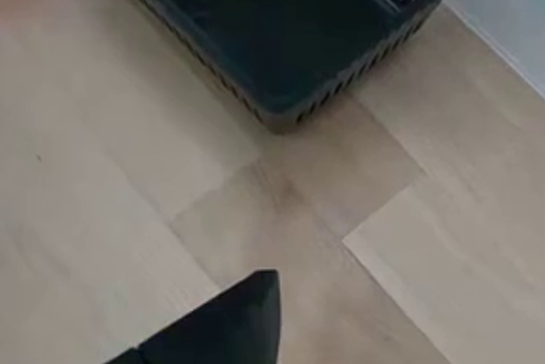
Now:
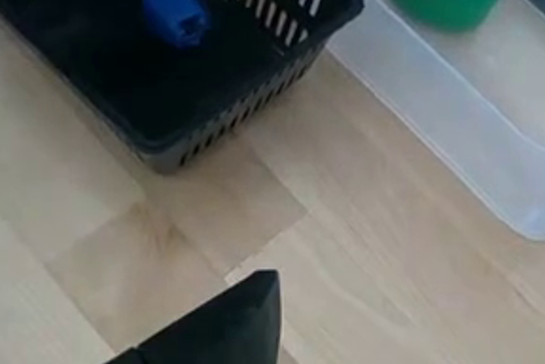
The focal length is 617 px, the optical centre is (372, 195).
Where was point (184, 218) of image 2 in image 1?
[300, 178]
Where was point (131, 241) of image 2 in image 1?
[249, 200]
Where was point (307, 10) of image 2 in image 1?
out of view
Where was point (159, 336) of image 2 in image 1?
on the gripper
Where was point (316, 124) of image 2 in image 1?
[432, 80]
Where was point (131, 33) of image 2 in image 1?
out of view
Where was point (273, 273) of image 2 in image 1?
on the gripper
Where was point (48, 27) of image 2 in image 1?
out of view
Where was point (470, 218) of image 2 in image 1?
out of view
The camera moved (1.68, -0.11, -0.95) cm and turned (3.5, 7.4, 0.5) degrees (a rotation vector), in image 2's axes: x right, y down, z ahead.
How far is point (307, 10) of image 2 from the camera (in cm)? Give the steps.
Same point in image 1: out of view, so can't triangulate
Depth by eye ≈ 27.6 cm
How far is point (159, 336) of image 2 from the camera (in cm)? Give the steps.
Same point in image 1: it moves with the camera, so can't triangulate
Depth by eye ≈ 7.8 cm
